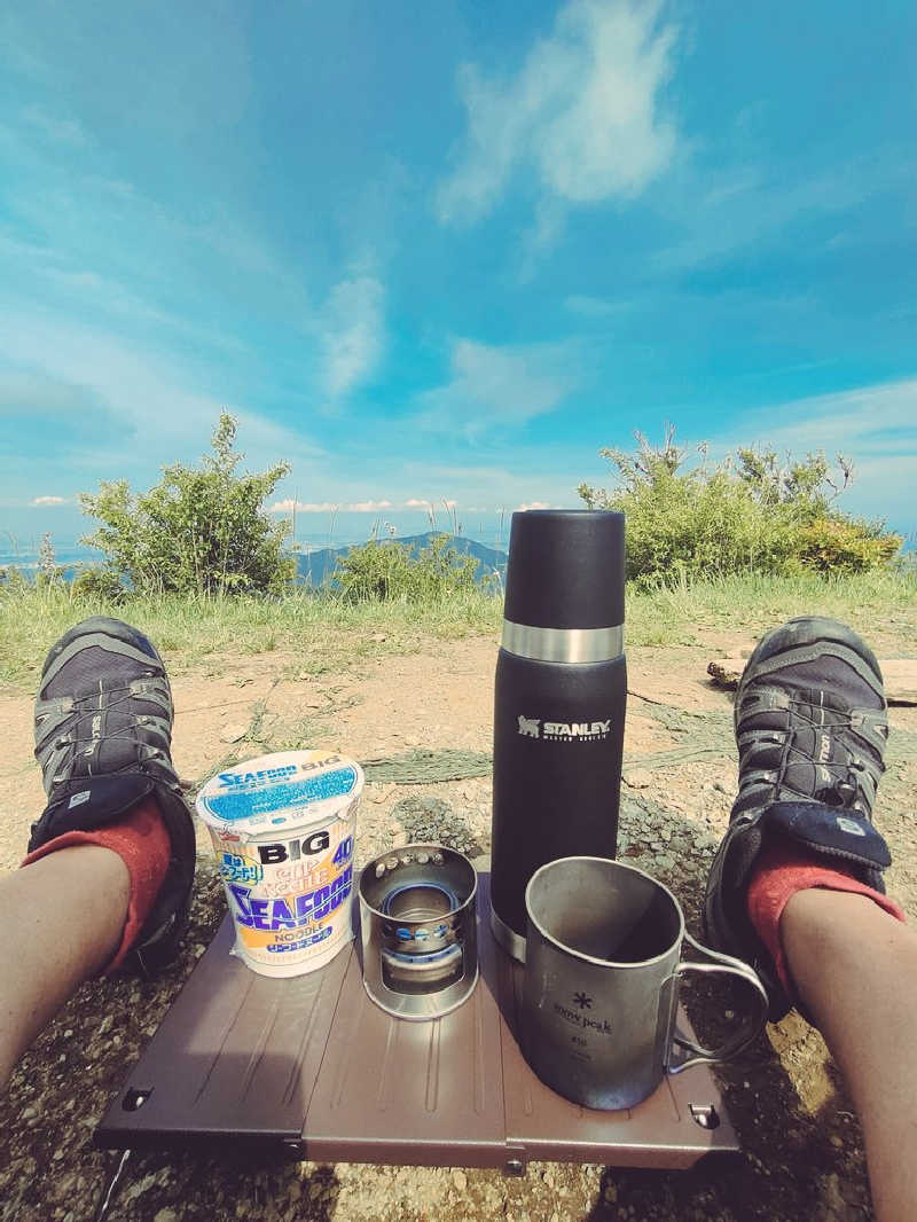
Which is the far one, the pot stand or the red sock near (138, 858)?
red sock
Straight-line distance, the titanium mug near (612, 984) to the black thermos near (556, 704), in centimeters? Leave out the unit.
12.8
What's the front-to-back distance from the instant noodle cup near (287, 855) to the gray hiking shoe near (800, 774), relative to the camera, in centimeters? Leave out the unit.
13.2
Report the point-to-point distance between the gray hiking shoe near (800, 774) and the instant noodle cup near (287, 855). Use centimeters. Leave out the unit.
36.6
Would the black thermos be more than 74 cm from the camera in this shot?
no
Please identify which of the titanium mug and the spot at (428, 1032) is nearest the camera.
titanium mug
